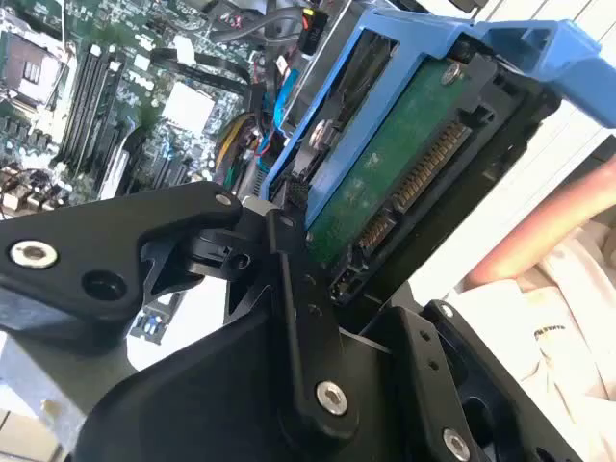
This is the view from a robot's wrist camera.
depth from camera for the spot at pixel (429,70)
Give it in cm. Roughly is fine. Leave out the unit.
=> 10
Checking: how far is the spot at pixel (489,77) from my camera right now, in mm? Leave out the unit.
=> 82
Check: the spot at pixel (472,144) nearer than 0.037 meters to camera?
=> no
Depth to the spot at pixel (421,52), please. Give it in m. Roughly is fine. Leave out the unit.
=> 0.11
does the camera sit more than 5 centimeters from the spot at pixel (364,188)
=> yes
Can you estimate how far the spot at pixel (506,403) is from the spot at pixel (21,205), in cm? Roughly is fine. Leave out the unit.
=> 54
